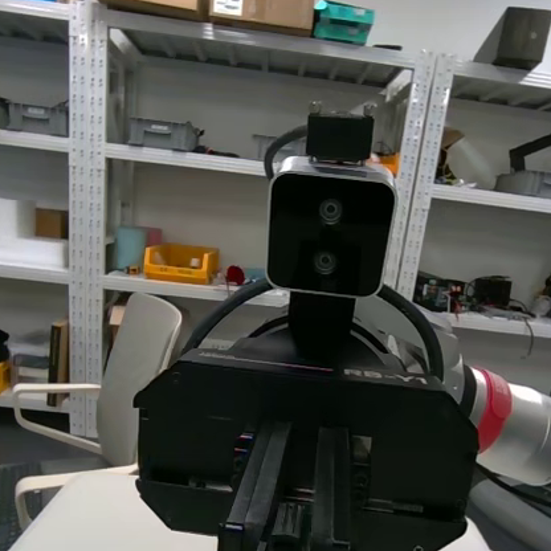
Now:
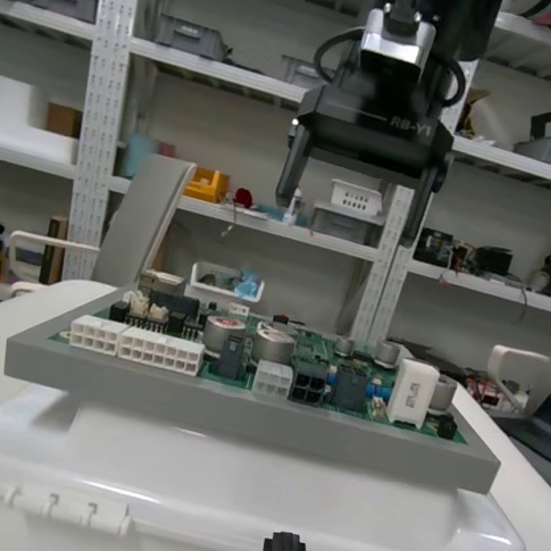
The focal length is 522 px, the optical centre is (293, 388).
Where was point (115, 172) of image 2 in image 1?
[107, 270]
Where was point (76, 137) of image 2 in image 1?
[65, 238]
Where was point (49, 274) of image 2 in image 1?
[57, 375]
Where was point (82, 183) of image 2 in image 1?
[77, 286]
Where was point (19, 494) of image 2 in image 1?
out of view
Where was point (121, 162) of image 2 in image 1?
[111, 256]
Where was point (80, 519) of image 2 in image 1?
out of view
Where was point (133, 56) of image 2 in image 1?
[109, 159]
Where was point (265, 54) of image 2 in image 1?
[237, 128]
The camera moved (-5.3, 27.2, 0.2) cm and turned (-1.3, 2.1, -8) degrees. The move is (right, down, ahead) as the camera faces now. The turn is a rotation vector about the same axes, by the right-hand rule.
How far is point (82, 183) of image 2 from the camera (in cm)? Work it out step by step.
In image 1: (77, 286)
Lens distortion: small
Corrected for the turn = (77, 286) rotated by (1.3, -2.1, 8) degrees = (71, 241)
Parallax in y = 241 − 183 = 58 px
Pixels from centre = 241 − 388 = -147 px
Depth = (focal length × move down − pixels from centre × move ahead) ÷ parallax = (522 × 27.2 − (-147) × 0.2) ÷ 58 = (14198.4 − (-29.4)) ÷ 58 = 14227.8 ÷ 58 = 245.3 cm
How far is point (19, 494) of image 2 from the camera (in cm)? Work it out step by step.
In image 1: out of view, so can't triangulate
Estimated depth ≈ 21.5 cm
